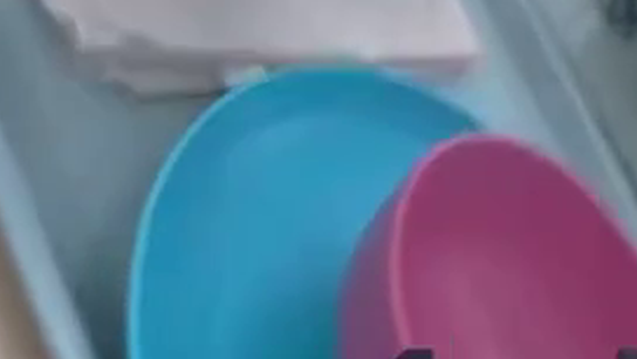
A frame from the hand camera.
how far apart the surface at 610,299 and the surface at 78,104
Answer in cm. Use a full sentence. The straight-line distance between the surface at 610,299 and the surface at 78,104 is 21.4 centimeters.
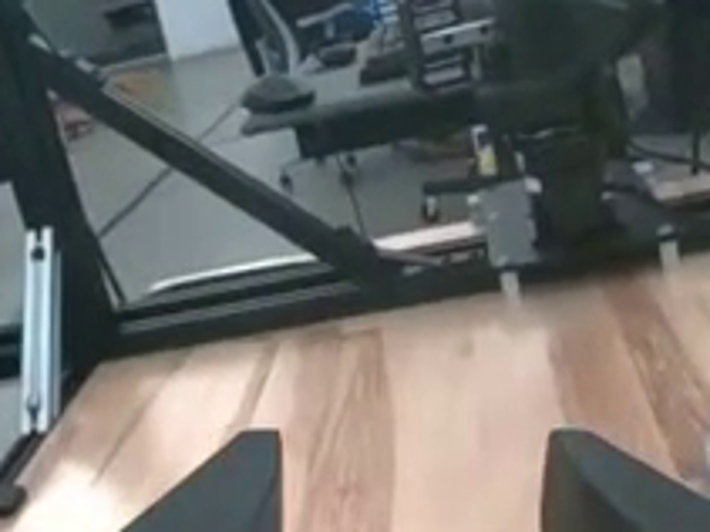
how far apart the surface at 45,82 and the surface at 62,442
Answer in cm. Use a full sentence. The straight-line distance between the surface at 45,82 and the surface at 62,442 is 24.9 centimeters.
